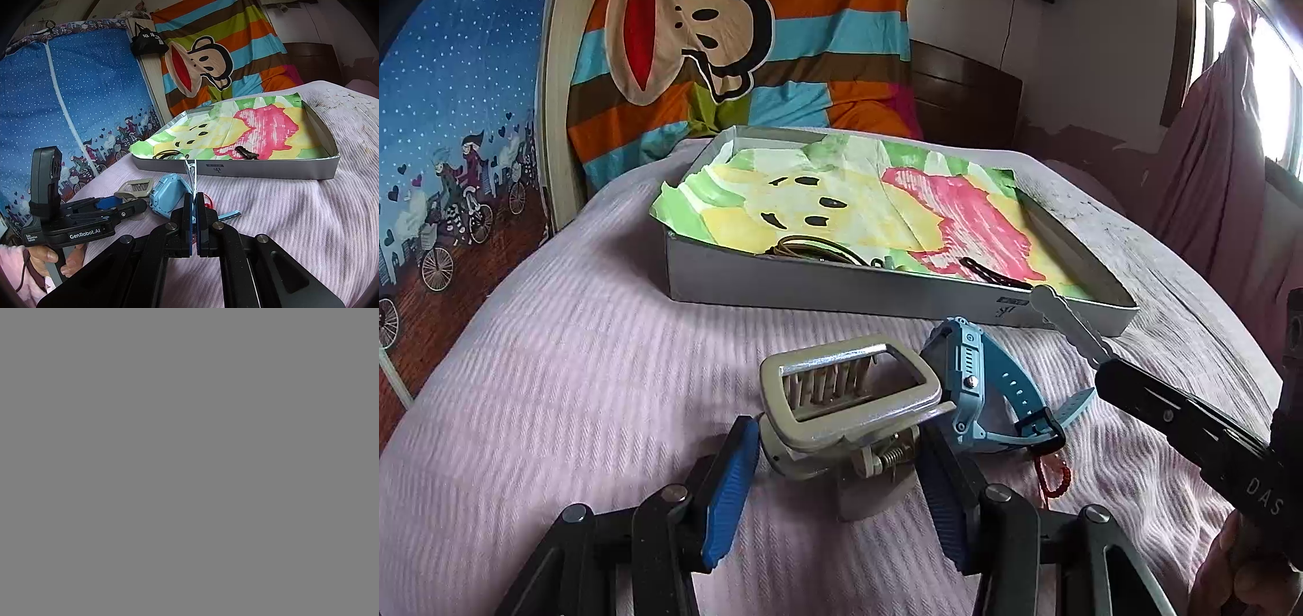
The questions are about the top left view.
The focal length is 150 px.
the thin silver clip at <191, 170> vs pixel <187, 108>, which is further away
pixel <187, 108>
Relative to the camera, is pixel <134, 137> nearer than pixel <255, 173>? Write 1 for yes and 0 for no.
0
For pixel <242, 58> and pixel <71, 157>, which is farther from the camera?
pixel <242, 58>
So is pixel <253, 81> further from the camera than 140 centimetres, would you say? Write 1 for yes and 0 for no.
0
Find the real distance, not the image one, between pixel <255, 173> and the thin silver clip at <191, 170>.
7.8 centimetres
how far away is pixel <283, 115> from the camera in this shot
26.3 centimetres
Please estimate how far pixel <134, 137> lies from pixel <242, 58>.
119.7 centimetres
